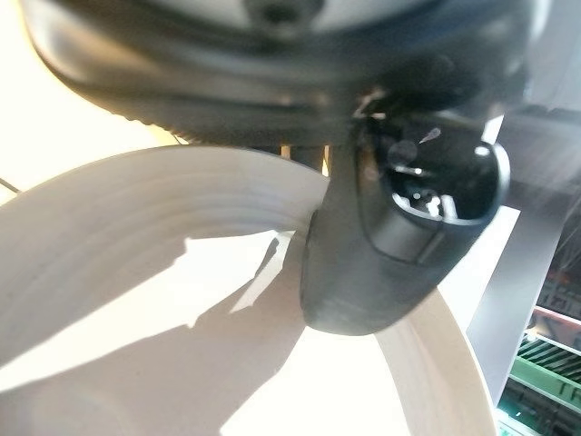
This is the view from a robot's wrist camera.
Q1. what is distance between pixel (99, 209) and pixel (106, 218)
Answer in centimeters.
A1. 0.4 centimeters.

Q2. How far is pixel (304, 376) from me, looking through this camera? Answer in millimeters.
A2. 107 millimeters.

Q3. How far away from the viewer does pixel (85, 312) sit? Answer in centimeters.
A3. 9.6 centimeters.

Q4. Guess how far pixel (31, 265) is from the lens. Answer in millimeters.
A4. 84 millimeters.

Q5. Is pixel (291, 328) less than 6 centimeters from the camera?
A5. Nope.

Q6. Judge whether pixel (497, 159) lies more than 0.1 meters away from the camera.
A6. Nope.

